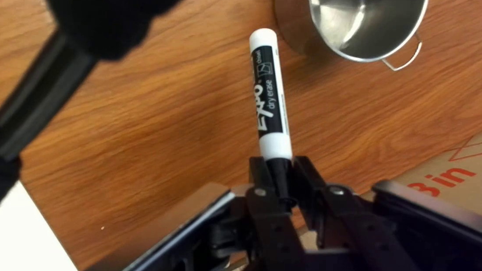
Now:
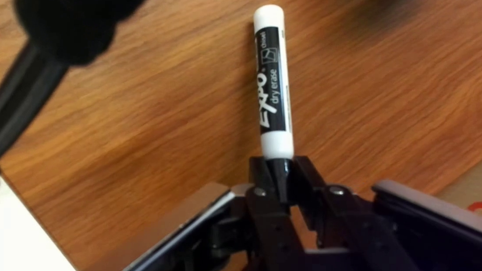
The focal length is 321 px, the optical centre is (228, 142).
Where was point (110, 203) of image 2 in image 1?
[84, 186]
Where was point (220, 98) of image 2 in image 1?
[176, 120]
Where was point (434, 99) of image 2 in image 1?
[342, 139]
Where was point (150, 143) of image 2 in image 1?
[119, 147]
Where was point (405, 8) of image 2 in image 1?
[329, 69]
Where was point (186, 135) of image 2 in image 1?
[147, 144]
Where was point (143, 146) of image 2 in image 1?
[114, 148]
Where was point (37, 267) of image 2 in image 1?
[24, 225]
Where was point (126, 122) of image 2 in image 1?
[103, 129]
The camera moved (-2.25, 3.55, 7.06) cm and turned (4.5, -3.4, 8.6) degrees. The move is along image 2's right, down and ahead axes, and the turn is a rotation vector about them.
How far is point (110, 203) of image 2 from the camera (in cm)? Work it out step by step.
In image 1: (84, 186)
Lens distortion: small
Without the rotation = (84, 186) rotated by (-4.5, 3.4, -8.6) degrees = (114, 230)
Disparity in y = 230 − 203 = 27 px
Pixels from centre = 230 − 142 = 88 px
Depth = (focal length × move down − pixels from centre × move ahead) ÷ disparity = (321 × 3.55 − 88 × 7.06) ÷ 27 = (1139.55 − 621.28) ÷ 27 = 518.27 ÷ 27 = 19.2 cm
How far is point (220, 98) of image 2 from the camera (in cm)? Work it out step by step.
In image 1: (176, 120)
Lens distortion: small
Without the rotation = (176, 120) rotated by (-4.5, 3.4, -8.6) degrees = (195, 152)
Disparity in y = 152 − 98 = 54 px
Pixels from centre = 152 − 142 = 10 px
Depth = (focal length × move down − pixels from centre × move ahead) ÷ disparity = (321 × 3.55 − 10 × 7.06) ÷ 54 = (1139.55 − 70.6) ÷ 54 = 1068.95 ÷ 54 = 19.8 cm
